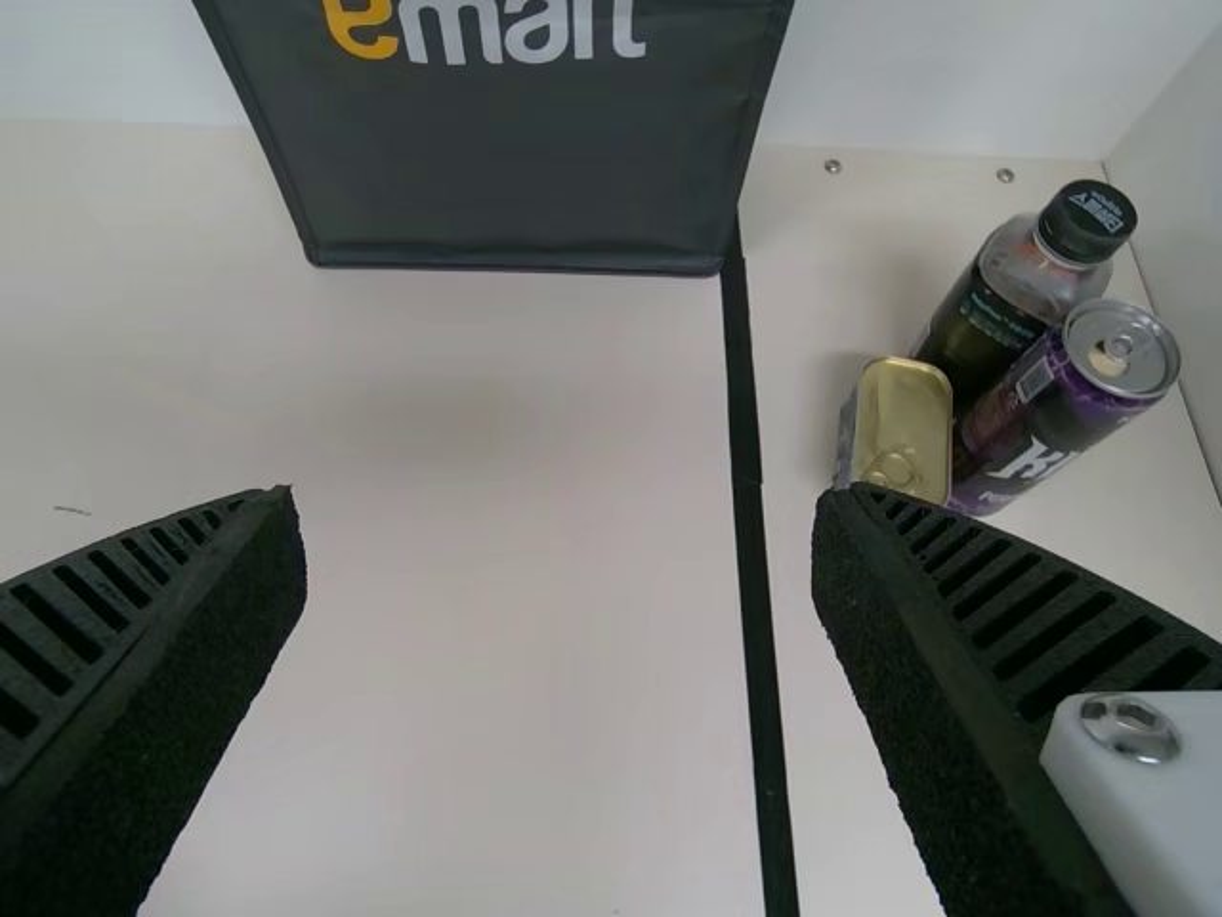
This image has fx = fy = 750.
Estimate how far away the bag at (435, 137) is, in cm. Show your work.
Real span ≈ 28.2 cm
Opposite edges: (260, 137), (753, 137)
Span in pixels = 753 - 260 = 493 px
Distance = focal length × real span / span in pixels = 750 × 28.2 / 493 = 42.9 cm
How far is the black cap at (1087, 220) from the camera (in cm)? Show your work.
Real span ≈ 4.0 cm
Opposite edges: (1060, 254), (1114, 189)
Span in pixels = √((1114 - 1060)² + (254 - 189)²) = 85 px
Distance = focal length × real span / span in pixels = 750 × 4.0 / 85 = 35.3 cm
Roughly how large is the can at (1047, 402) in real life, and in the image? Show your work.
Real span ≈ 12.8 cm
Opposite edges: (954, 467), (1161, 324)
Span in pixels = √((1161 - 954)² + (467 - 324)²) = 252 px
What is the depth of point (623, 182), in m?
0.452
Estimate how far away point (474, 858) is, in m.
0.376
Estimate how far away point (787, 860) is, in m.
0.383
